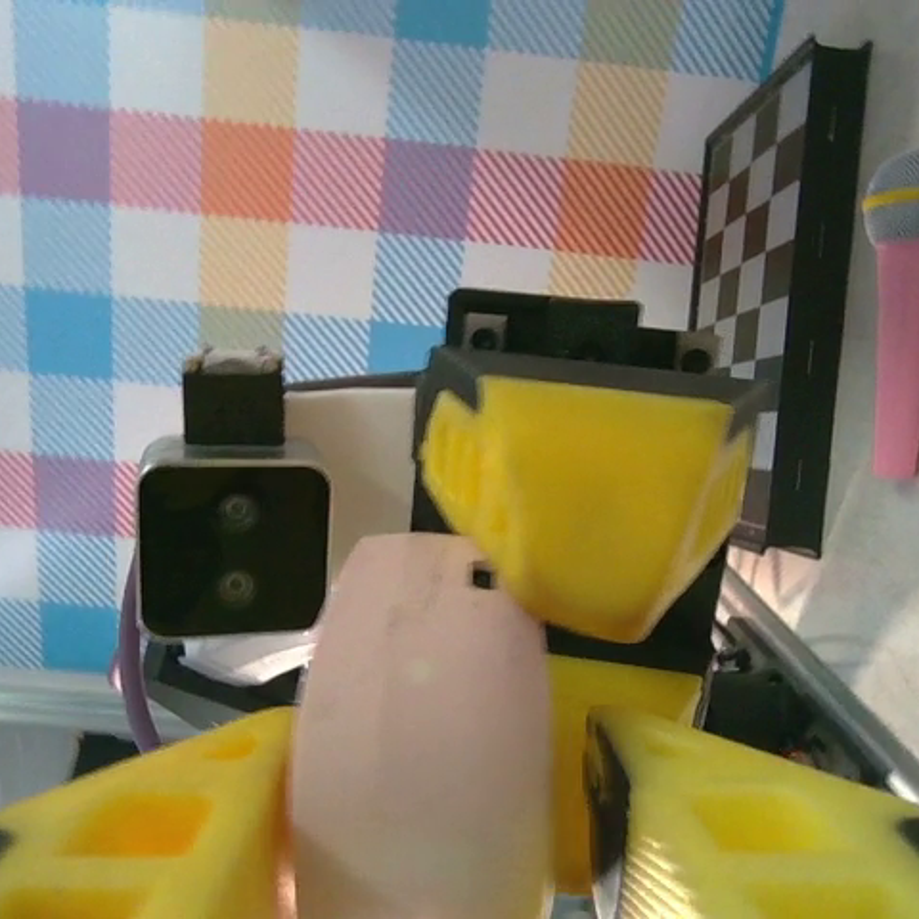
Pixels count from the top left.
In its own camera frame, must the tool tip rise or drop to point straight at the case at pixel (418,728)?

up

